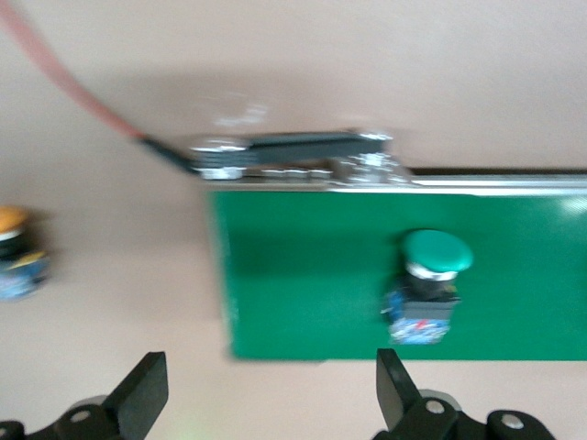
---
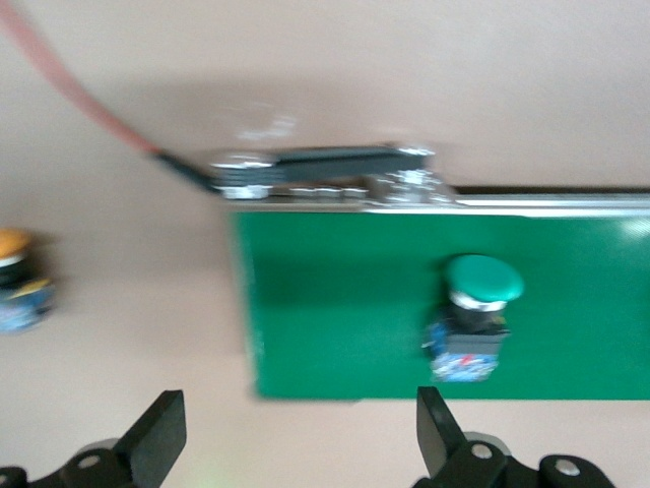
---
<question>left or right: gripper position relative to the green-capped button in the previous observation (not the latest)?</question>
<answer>left</answer>
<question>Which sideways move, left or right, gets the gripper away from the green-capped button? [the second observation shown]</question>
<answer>left</answer>
